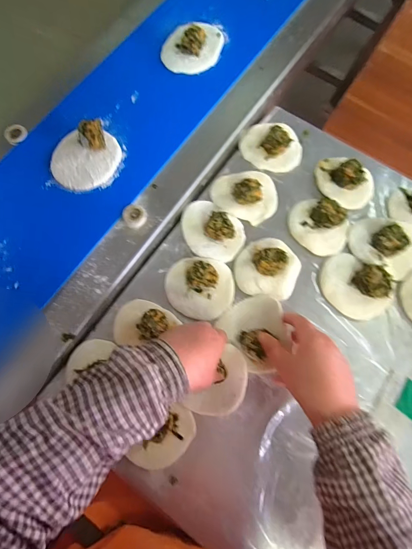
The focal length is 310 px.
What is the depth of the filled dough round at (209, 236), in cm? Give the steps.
Endpoints: (182, 213), (241, 249)
True size: about 10.1 cm
Size in the image = sqrt((241 - 182)^2 + (249 - 213)^2) = 69 px
Depth = focal length * true size / size in the image = 310 * 10.1 / 69 = 45.4 cm
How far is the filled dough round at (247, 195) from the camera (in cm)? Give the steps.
Endpoints: (209, 197), (277, 197)
True size: about 10.3 cm
Size in the image = 277 - 209 = 68 px
Depth = focal length * true size / size in the image = 310 * 10.3 / 68 = 47.0 cm
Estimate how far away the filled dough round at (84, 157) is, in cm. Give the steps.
Endpoints: (59, 185), (114, 136)
True size: about 10.3 cm
Size in the image = sqrt((114 - 59)^2 + (185 - 136)^2) = 74 px
Depth = focal length * true size / size in the image = 310 * 10.3 / 74 = 43.1 cm
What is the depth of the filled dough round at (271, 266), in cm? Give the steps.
Endpoints: (232, 269), (301, 269)
True size: about 9.7 cm
Size in the image = 301 - 232 = 69 px
Depth = focal length * true size / size in the image = 310 * 9.7 / 69 = 43.6 cm
